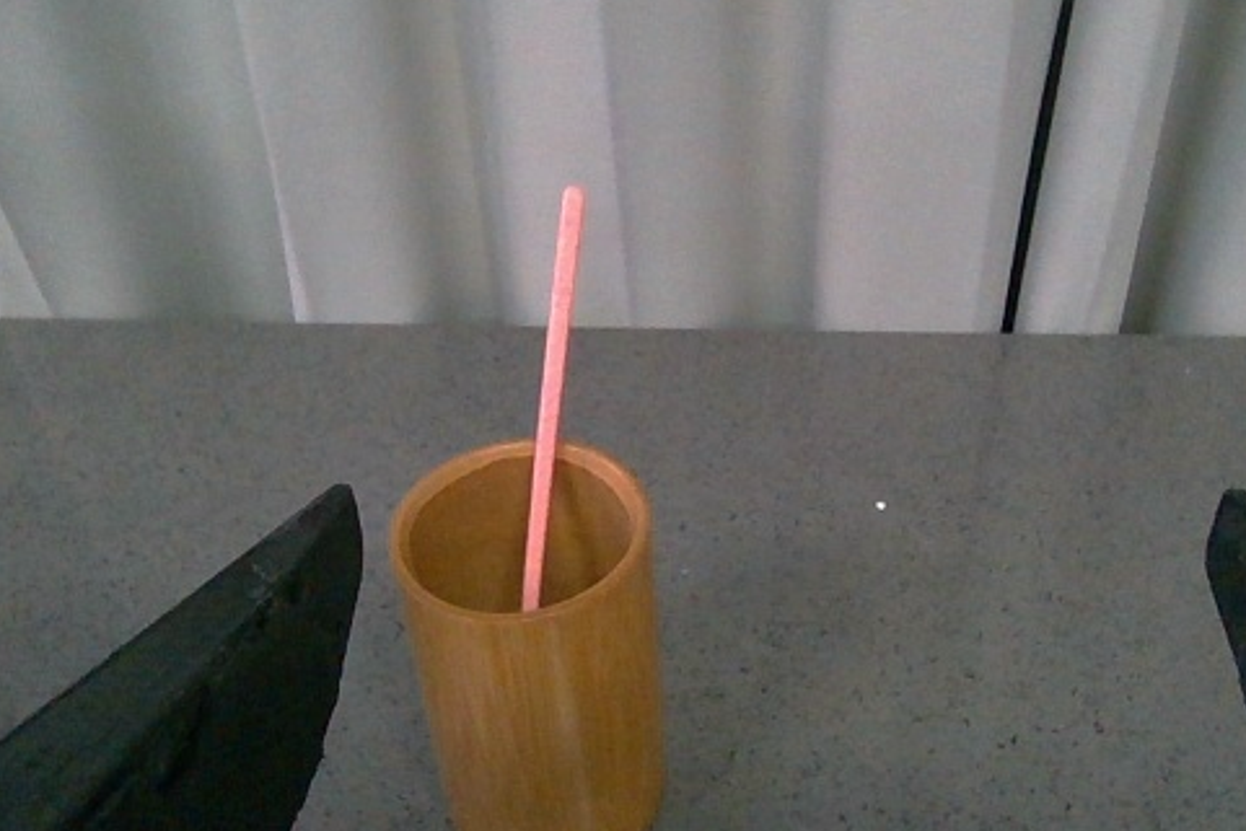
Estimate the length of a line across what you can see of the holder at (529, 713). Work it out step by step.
True span ≈ 7.5 cm
Edges: (414, 670), (657, 655)
Apparent span = √((657 − 414)² + (670 − 655)²) = 243 px
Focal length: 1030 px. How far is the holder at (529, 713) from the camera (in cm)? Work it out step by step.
Depth = focal length × true span ÷ apparent span = 1030 × 7.5 ÷ 243 = 31.8 cm
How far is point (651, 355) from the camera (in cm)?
63.4
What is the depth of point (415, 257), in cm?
65.8
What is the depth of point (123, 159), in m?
0.636
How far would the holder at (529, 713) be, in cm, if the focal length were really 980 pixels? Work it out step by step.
Depth = focal length × true span ÷ apparent span = 980 × 7.5 ÷ 243 = 30.2 cm
